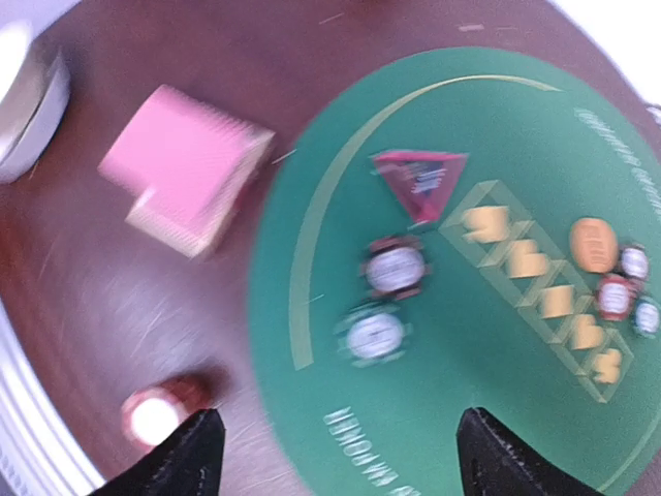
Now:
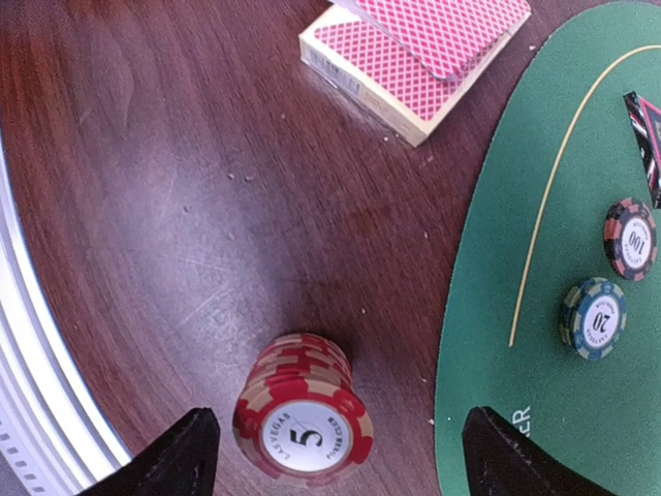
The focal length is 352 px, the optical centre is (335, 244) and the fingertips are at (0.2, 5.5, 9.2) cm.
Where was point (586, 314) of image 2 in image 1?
[358, 334]
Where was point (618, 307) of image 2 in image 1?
[397, 319]
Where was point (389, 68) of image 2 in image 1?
[174, 215]
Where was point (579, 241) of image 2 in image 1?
[342, 283]
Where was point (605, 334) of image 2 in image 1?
[390, 342]
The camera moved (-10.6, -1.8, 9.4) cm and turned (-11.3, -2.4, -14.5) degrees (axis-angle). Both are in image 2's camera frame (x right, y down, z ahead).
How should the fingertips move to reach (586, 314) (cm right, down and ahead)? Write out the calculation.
In image 1: (358, 334)
Lens distortion: too large to triangulate
Estimated depth ≈ 13.6 cm
Right of the camera ≈ 12.0 cm
Down from the camera ≈ 3.3 cm
Offset = (right, down, depth) - fingertips = (12.0, 3.3, 13.6) - (0.2, 5.5, 9.2) = (11.8, -2.2, 4.4) cm
Would closing now pinch that exact spot? no
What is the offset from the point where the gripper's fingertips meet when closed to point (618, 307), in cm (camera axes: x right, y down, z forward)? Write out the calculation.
In image 1: (397, 319)
Lens distortion: too large to triangulate
Estimated depth ≈ 13.7 cm
Right of the camera ≈ 14.4 cm
Down from the camera ≈ 3.2 cm
Offset = (right, down, depth) - fingertips = (14.4, 3.2, 13.7) - (0.2, 5.5, 9.2) = (14.2, -2.3, 4.5) cm
Would closing now pinch that exact spot? no
